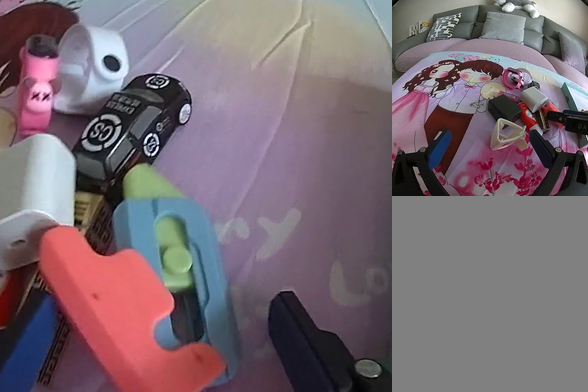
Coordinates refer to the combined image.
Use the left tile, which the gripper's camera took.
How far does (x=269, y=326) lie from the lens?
0.112 meters

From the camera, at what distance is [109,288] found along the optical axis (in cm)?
11.0

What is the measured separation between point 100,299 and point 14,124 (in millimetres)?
141

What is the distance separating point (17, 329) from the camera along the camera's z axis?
3.20 inches

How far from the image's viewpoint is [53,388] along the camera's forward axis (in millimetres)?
117

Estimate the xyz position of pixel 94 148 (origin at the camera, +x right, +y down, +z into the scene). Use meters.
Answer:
(-0.043, -0.020, 0.147)

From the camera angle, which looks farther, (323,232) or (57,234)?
(323,232)

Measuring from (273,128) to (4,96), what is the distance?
0.173 meters

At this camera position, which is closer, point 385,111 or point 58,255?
point 58,255

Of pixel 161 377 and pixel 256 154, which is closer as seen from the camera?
pixel 161 377

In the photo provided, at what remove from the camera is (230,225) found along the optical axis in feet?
0.479

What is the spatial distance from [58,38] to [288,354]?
24.7cm

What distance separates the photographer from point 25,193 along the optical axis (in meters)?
0.113

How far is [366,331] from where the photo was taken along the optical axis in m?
0.117

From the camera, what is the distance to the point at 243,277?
0.134 meters

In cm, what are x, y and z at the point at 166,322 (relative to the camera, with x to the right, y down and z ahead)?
(-0.9, 4.1, 11.3)

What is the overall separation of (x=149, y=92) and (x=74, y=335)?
112 mm
